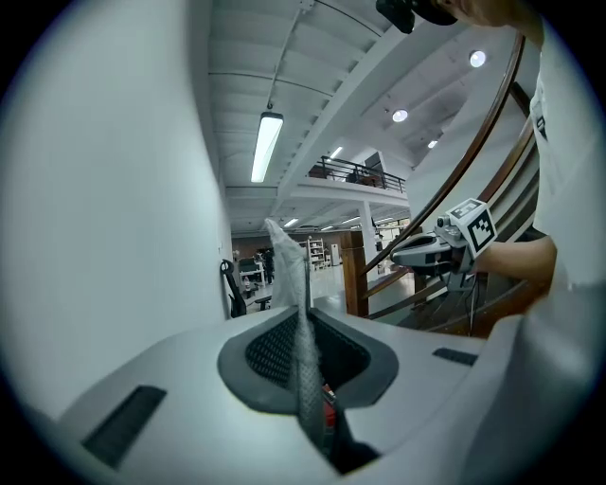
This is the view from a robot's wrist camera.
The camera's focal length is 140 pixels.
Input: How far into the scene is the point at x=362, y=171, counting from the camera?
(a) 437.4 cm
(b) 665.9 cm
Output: a
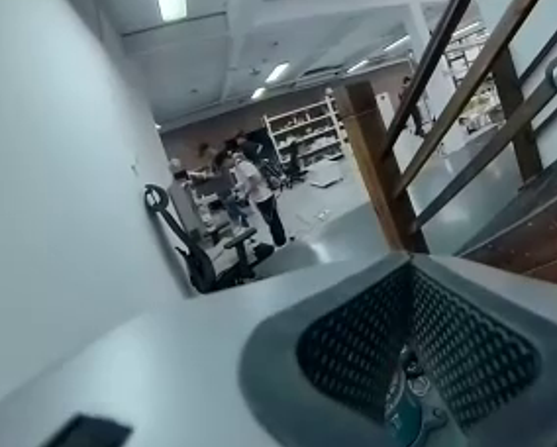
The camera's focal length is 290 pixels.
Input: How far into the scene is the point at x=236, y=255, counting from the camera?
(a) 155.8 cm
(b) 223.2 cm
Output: b
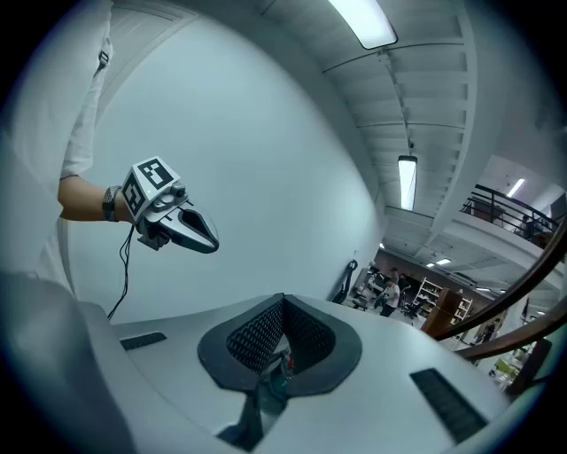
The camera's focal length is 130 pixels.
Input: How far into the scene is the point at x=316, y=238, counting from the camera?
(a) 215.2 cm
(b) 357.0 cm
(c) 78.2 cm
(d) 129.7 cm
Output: d
